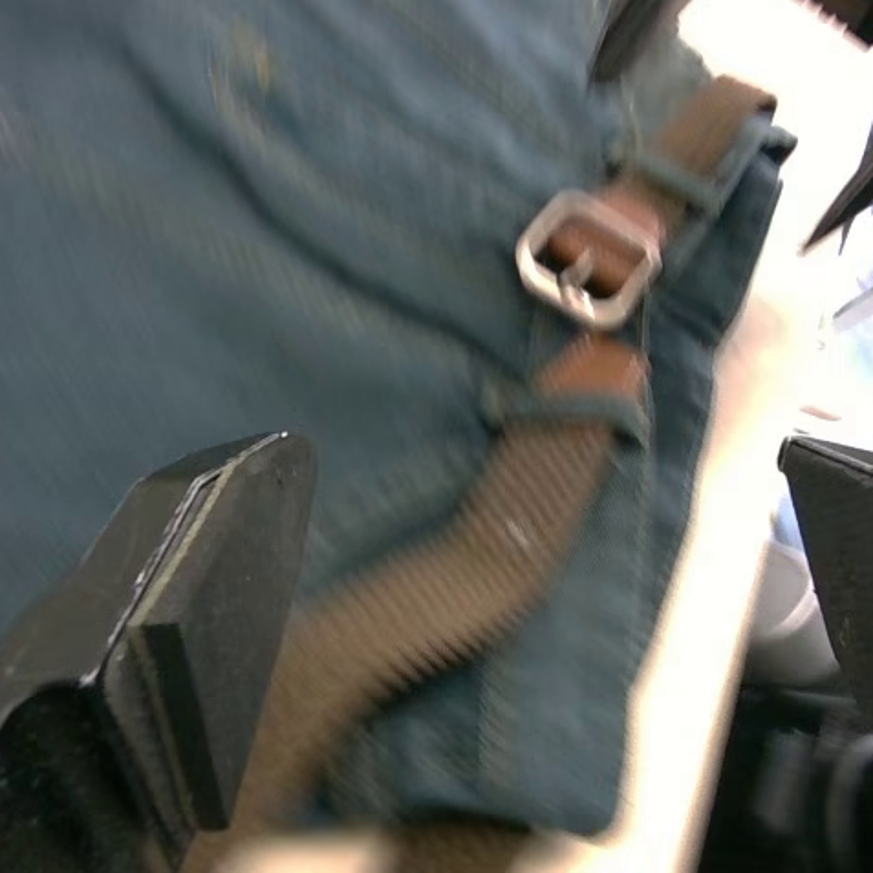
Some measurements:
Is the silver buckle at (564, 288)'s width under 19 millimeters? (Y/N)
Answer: N
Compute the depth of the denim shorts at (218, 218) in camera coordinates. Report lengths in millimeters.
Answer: about 183 millimeters
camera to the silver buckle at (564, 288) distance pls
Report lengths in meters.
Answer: about 0.215 meters
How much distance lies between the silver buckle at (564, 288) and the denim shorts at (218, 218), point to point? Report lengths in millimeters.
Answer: about 97 millimeters
